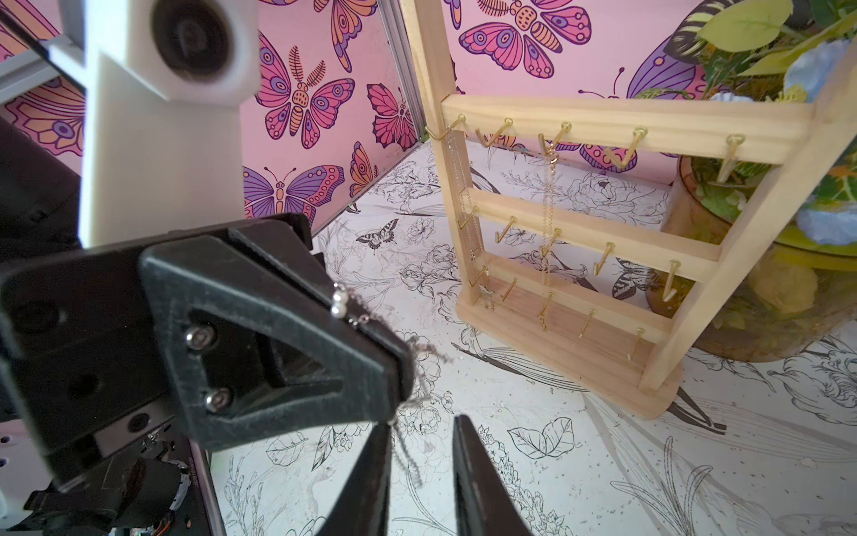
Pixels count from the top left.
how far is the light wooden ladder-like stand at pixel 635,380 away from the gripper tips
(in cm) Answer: 31.5
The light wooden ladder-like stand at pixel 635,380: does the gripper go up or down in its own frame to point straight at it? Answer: down
